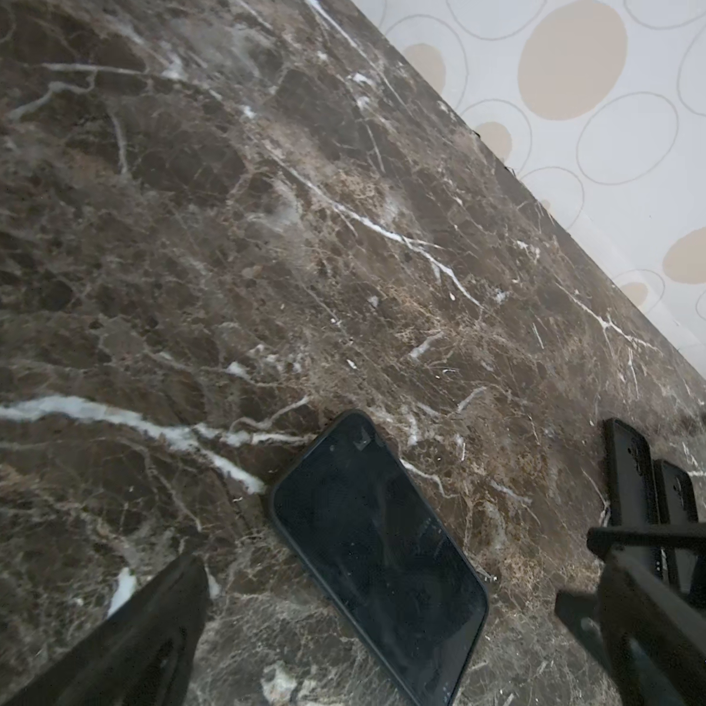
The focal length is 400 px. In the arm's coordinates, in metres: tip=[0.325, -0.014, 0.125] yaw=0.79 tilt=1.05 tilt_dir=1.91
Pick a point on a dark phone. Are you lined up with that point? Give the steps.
Dark phone: at (355, 520)
Where the gripper would land if lowered straight down: (238, 567)
Error right in the picture ~ 0.053 m
Error up in the picture ~ 0.019 m
Picture right, in the arm's axes = (cos(yaw), sin(yaw)) = (cos(0.79), sin(0.79)) = (0.704, 0.710)
Picture up, in the arm's axes = (-sin(yaw), cos(yaw)) = (-0.710, 0.704)
Move = error right * picture right + error up * picture up = 0.053 * (0.704, 0.710) + 0.019 * (-0.710, 0.704) = (0.024, 0.051) m
Target = tip + move = (0.325, -0.014) + (0.024, 0.051) = (0.349, 0.037) m
Distance to move = sqrt(0.024**2 + 0.051**2) = 0.056 m
Lined up (within 0.02 m)? 0.056 >= 0.02, so no
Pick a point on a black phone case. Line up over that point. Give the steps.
Black phone case: at (340, 422)
Where the gripper would land if lowered straight down: (238, 567)
Error right in the picture ~ 0.040 m
Error up in the picture ~ 0.065 m
Picture right, in the arm's axes = (cos(yaw), sin(yaw)) = (cos(0.79), sin(0.79)) = (0.704, 0.710)
Picture up, in the arm's axes = (-sin(yaw), cos(yaw)) = (-0.710, 0.704)
Move = error right * picture right + error up * picture up = 0.040 * (0.704, 0.710) + 0.065 * (-0.710, 0.704) = (-0.018, 0.074) m
Target = tip + move = (0.325, -0.014) + (-0.018, 0.074) = (0.307, 0.060) m
Distance to move = sqrt((-0.018)**2 + 0.074**2) = 0.076 m
Already lined up (within 0.02 m)? 0.076 >= 0.02, so no
